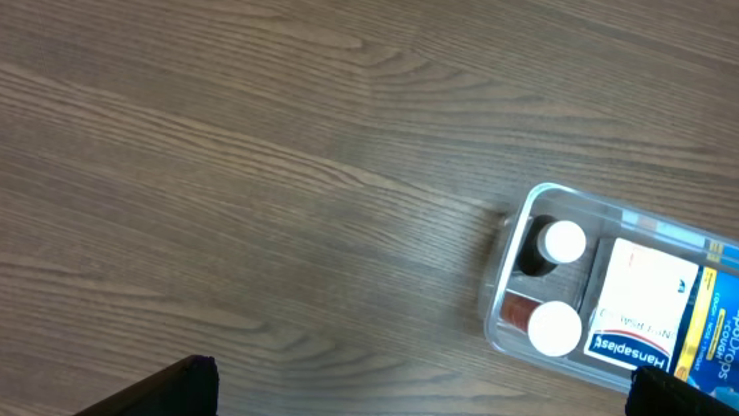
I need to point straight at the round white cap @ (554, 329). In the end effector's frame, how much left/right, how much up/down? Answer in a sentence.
The in-plane displacement from the gripper axis to the round white cap @ (554, 329) amounts to 3.3 inches to the right and 4.1 inches down.
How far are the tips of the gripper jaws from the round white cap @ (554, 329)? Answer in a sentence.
The straight-line distance between the gripper tips and the round white cap @ (554, 329) is 7.7 inches.
